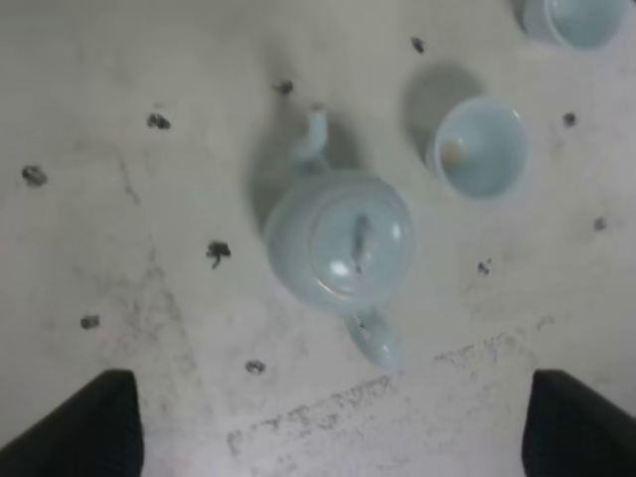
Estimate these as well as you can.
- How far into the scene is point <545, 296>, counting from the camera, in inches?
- 15.4 in
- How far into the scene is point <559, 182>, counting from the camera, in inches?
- 15.3 in
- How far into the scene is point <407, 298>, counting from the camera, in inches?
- 14.2 in
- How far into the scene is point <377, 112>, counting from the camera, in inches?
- 13.5 in
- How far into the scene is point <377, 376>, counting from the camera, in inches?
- 14.1 in
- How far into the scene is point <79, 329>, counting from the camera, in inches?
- 12.1 in
